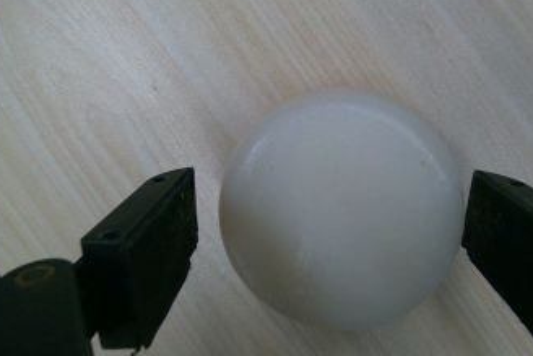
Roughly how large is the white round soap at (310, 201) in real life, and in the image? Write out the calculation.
Physical size ≈ 6.3 cm
Opposite edges: (222, 183), (461, 234)
Apparent size = √((461 - 222)² + (234 - 183)²) = 244 px
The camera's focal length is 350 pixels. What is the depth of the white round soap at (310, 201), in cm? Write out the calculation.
Distance from the camera = focal length · physical size / apparent size = 350 · 6.3 / 244 = 9.0 cm
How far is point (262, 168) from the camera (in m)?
0.089
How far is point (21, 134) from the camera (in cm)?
12.8
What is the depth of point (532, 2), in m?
0.112
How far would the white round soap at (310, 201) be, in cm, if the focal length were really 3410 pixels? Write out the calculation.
Distance from the camera = focal length · physical size / apparent size = 3410 · 6.3 / 244 = 88.0 cm
